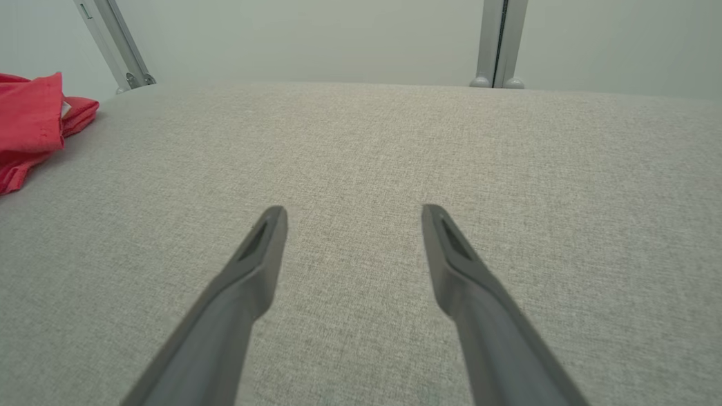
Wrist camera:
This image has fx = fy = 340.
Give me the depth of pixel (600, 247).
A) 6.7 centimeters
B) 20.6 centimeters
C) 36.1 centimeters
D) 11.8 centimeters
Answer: B
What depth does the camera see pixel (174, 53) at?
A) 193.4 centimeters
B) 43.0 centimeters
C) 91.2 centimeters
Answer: C
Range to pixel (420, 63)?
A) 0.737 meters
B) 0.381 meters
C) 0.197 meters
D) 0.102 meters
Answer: A
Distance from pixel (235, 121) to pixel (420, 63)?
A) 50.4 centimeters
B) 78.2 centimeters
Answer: A
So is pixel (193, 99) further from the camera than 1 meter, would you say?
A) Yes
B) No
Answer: B
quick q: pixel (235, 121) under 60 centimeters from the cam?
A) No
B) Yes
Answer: B
